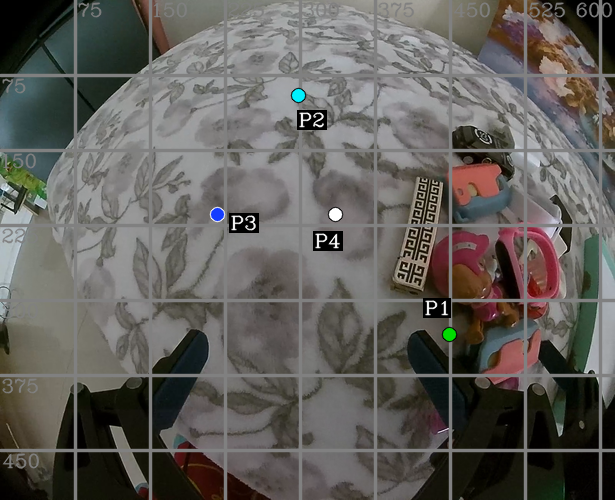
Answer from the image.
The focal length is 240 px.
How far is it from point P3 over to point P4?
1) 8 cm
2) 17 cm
1

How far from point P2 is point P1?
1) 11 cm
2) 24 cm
2

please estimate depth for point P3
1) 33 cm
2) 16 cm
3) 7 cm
2

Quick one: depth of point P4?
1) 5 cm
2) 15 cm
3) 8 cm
2

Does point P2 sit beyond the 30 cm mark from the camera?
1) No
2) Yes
1

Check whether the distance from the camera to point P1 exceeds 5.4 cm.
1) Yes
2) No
1

